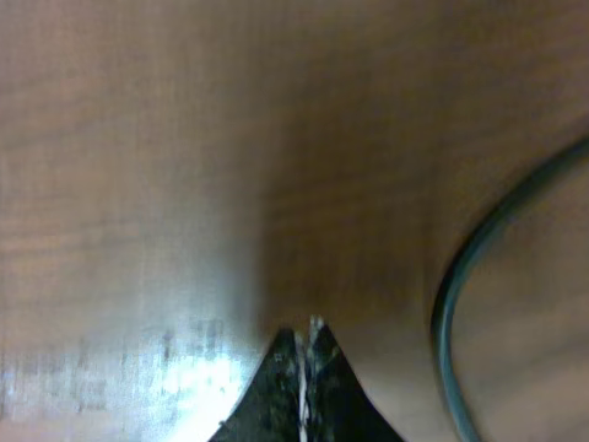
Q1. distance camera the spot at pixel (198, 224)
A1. Seen from the camera, the spot at pixel (198, 224) lies at a depth of 109 mm.

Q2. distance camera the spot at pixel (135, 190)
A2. Seen from the camera, the spot at pixel (135, 190) lies at a depth of 109 mm.

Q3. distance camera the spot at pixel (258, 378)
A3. Seen from the camera, the spot at pixel (258, 378) lies at a depth of 74 mm.

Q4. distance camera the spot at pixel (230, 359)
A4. Seen from the camera, the spot at pixel (230, 359) lies at a depth of 112 mm.

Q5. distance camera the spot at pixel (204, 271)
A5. Seen from the camera, the spot at pixel (204, 271) lies at a depth of 110 mm.

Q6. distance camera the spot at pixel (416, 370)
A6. Seen from the camera, the spot at pixel (416, 370) lies at a depth of 109 mm.

